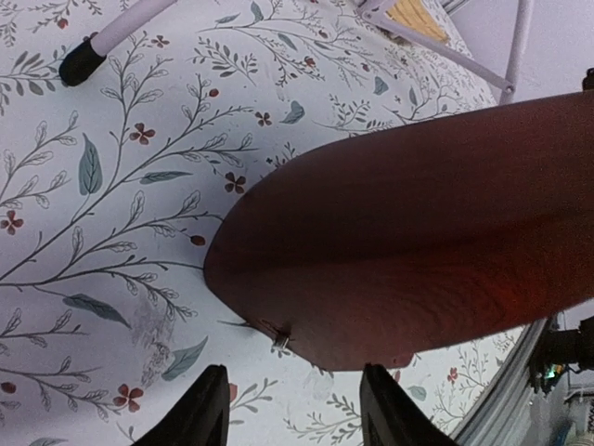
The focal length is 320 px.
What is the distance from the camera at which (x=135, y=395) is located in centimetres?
12.5

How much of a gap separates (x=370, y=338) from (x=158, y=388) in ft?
0.345

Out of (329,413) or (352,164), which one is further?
(329,413)

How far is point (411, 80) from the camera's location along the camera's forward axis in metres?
0.346

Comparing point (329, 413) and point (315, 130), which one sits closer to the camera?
point (329, 413)

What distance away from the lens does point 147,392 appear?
0.420 ft

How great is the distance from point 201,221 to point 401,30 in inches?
9.00

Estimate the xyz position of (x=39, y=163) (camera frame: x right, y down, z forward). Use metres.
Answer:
(-0.132, -0.029, 0.125)

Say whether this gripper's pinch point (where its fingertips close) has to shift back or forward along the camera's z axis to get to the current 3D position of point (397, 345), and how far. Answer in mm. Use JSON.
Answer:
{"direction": "forward", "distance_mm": 20}

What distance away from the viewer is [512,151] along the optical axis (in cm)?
6.8

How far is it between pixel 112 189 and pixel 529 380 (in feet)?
1.893

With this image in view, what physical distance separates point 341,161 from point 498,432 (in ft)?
1.374

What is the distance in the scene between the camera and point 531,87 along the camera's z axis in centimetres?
53.0

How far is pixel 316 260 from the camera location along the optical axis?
98 millimetres

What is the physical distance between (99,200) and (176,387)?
0.337 ft

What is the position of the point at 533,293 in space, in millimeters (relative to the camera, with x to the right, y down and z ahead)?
(64, 20, 67)

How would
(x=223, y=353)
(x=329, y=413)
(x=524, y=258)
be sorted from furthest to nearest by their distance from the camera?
(x=329, y=413) > (x=223, y=353) > (x=524, y=258)

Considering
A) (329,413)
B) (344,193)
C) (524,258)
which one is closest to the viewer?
(524,258)

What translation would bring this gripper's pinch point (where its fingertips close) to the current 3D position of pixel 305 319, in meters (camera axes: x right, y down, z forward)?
(0.004, -0.010, 0.036)

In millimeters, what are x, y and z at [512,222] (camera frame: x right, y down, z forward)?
(49, 1, 60)

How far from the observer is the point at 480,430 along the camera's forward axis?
26.2 cm

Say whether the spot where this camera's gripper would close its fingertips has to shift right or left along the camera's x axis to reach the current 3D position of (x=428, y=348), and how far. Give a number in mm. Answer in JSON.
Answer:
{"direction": "right", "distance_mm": 51}

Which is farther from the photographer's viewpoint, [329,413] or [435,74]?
[435,74]

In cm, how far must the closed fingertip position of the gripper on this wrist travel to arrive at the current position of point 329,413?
11.2

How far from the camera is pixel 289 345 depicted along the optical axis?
0.549 feet

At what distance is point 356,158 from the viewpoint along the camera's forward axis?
0.360ft

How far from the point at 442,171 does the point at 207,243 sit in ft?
0.413
